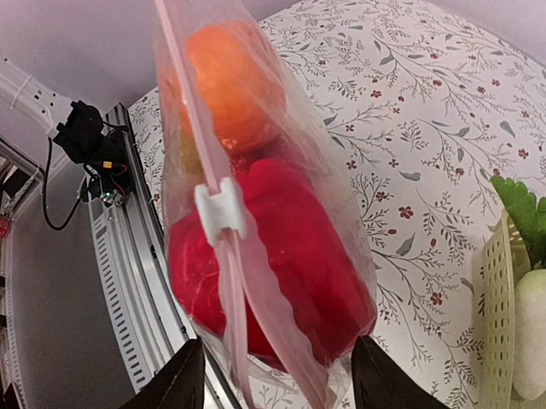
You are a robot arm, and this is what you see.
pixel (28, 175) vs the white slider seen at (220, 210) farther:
pixel (28, 175)
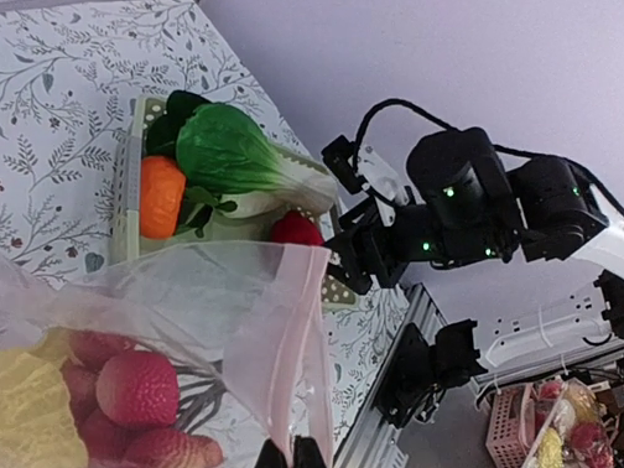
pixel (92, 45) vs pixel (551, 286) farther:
pixel (551, 286)
